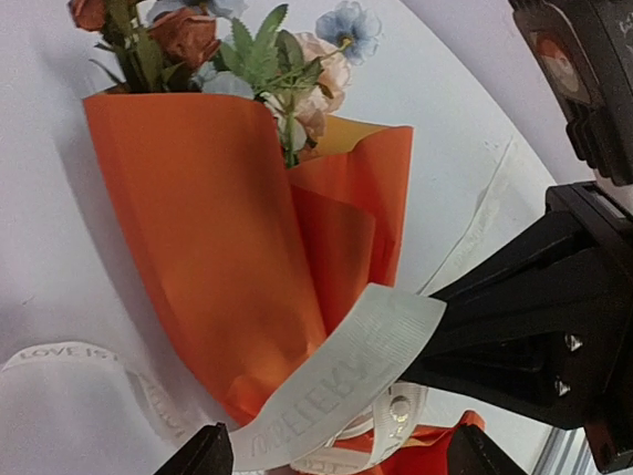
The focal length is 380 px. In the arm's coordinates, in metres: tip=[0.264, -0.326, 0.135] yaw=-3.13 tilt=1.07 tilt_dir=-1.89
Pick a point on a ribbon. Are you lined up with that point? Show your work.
Ribbon: at (332, 392)
Spot straight below the gripper: (311, 444)
Error right in the picture ≈ 0.001 m
Error up in the picture ≈ 0.017 m
Picture right, in the arm's axes = (cos(yaw), sin(yaw)) = (cos(-3.13), sin(-3.13)) = (-1.000, -0.012)
Picture up, in the arm's axes = (-sin(yaw), cos(yaw)) = (0.012, -1.000)
Move = error right · picture right + error up · picture up = 0.001 · (-1.000, -0.012) + 0.017 · (0.012, -1.000) = (-0.001, -0.017) m
New position = tip + move = (0.264, -0.326) + (-0.001, -0.017) = (0.263, -0.343) m
Distance to move = √((-0.001)² + (-0.017)²) = 0.017 m
Lined up (within 0.02 m)? 0.017 < 0.02, so yes
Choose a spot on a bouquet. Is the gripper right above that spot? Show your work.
Bouquet: at (210, 248)
Spot straight below the gripper: (311, 444)
Error right in the picture ≈ -0.038 m
Error up in the picture ≈ 0.076 m
Picture right, in the arm's axes = (cos(yaw), sin(yaw)) = (cos(-3.13), sin(-3.13)) = (-1.000, -0.012)
Picture up, in the arm's axes = (-sin(yaw), cos(yaw)) = (0.012, -1.000)
Move = error right · picture right + error up · picture up = -0.038 · (-1.000, -0.012) + 0.076 · (0.012, -1.000) = (0.039, -0.076) m
New position = tip + move = (0.264, -0.326) + (0.039, -0.076) = (0.303, -0.402) m
Distance to move = √(0.039² + (-0.076)²) = 0.085 m
Lined up (within 0.02 m)? 0.085 ≥ 0.02, so no
